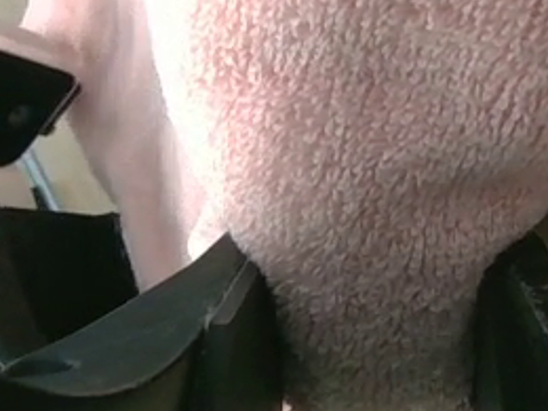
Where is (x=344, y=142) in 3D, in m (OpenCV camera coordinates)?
(0.009, -0.008, 0.104)

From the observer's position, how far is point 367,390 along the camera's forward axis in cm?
12.8

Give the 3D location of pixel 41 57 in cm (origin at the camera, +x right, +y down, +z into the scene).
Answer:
(-7.3, -4.7, 27.0)

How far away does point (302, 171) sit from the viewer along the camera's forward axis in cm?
10.7

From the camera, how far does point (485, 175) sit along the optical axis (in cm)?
10.5

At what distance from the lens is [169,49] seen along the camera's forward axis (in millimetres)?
110

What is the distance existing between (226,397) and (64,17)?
229 millimetres

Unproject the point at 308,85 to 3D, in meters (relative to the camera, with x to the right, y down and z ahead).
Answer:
(0.004, -0.015, 0.101)

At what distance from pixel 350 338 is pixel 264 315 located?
0.053 feet

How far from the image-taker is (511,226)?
11.2cm

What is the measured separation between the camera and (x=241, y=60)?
103 millimetres

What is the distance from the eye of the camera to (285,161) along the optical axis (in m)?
0.107

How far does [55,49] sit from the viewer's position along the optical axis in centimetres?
28.3

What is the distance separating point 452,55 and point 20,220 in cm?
19.0

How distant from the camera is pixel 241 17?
10.0 cm

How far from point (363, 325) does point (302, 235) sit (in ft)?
0.059

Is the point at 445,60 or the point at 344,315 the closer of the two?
the point at 445,60

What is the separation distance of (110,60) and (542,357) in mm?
218
